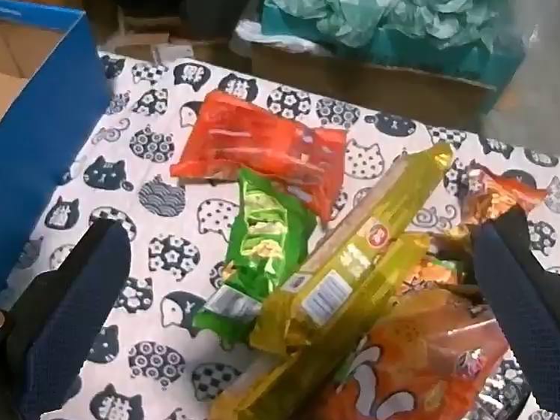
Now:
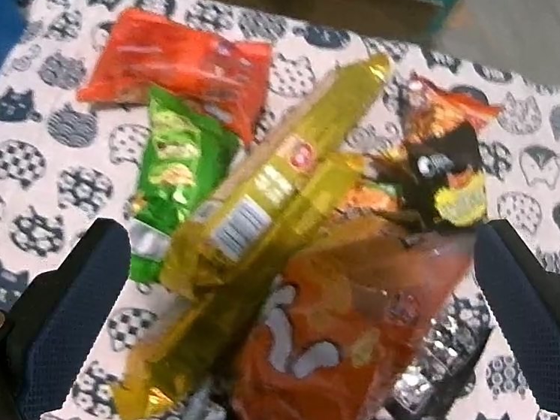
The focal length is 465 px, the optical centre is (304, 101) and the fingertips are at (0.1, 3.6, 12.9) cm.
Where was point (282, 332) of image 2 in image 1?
[368, 384]
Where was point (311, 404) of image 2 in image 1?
out of view
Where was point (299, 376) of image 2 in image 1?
[381, 419]
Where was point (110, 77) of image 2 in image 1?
[203, 157]
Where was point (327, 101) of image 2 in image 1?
[398, 187]
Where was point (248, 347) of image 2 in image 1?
[335, 397]
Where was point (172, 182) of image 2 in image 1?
[263, 256]
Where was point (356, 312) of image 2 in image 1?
[431, 368]
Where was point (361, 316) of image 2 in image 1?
[434, 371]
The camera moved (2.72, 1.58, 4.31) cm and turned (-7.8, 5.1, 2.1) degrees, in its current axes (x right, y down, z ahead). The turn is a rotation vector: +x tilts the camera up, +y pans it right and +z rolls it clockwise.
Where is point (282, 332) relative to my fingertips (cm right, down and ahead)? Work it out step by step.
Same point in image 1: (368, 384)
Lens distortion: too large to triangulate
Depth ≈ 17.9 cm
Right of the camera ≈ -0.9 cm
Down from the camera ≈ 9.8 cm
From the fingertips = (right, down, depth) − fingertips = (-0.9, 9.8, 17.9) − (0.1, 3.6, 12.9) = (-1.0, 6.2, 5.0) cm
Is that point where the fingertips would close? no
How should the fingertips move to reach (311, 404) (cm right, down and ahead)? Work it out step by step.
Same point in image 1: out of view, so can't triangulate
Depth ≈ 16.3 cm
Right of the camera ≈ 0.3 cm
Down from the camera ≈ 12.6 cm
From the fingertips = (right, down, depth) − fingertips = (0.3, 12.6, 16.3) − (0.1, 3.6, 12.9) = (0.2, 9.0, 3.4) cm
Is that point where the fingertips would close? no
